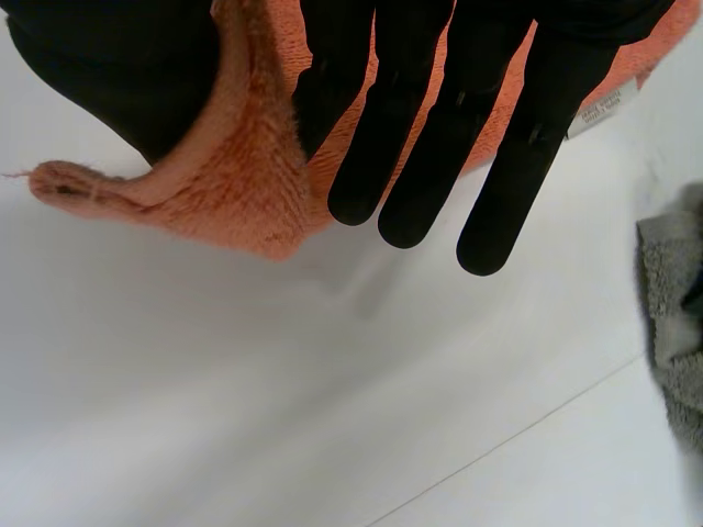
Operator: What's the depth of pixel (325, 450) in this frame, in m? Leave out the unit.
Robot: 0.228
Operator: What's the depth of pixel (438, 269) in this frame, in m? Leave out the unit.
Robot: 0.237
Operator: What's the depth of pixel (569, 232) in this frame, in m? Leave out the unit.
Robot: 0.262
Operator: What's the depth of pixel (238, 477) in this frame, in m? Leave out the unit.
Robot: 0.217
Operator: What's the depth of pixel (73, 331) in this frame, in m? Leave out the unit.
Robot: 0.197
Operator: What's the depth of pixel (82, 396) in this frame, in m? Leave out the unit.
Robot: 0.199
